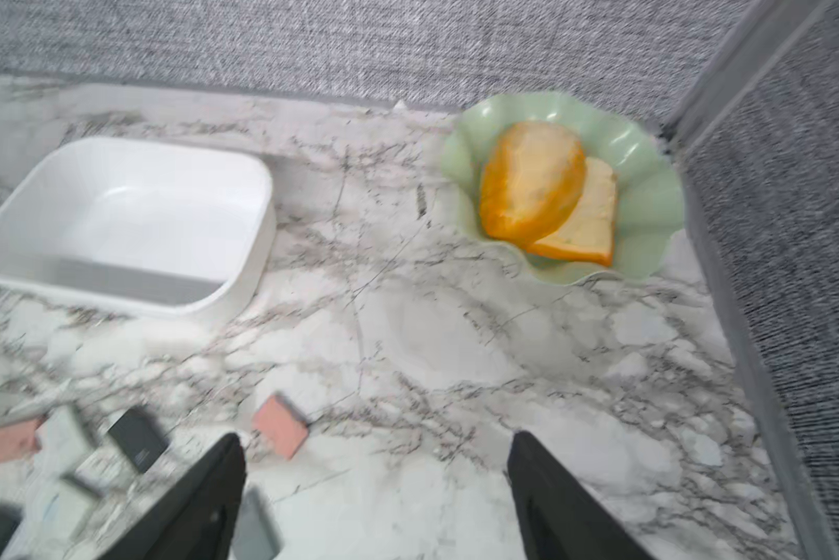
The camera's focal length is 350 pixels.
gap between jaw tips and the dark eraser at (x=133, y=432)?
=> Something like 11.3 inches.
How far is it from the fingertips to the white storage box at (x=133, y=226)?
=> 16.4 inches in a straight line.
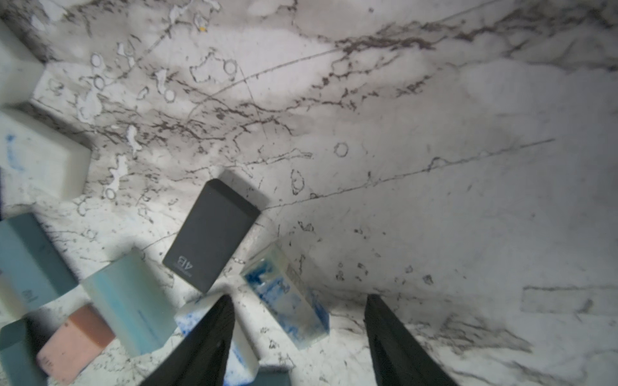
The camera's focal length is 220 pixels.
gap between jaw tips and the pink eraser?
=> Something like 4.7 inches.
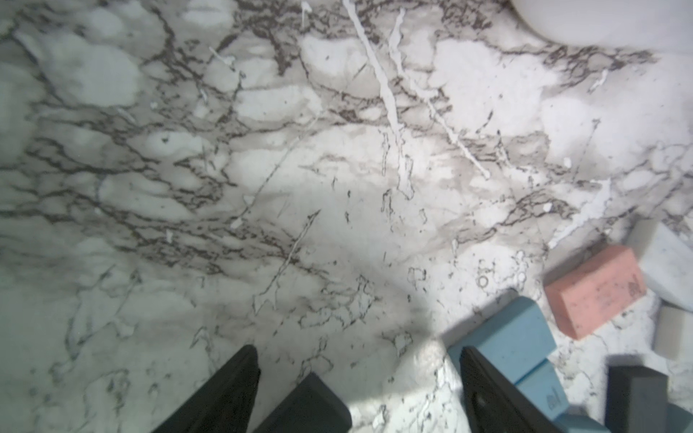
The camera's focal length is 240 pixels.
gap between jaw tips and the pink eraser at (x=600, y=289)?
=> Something like 4.4 inches.
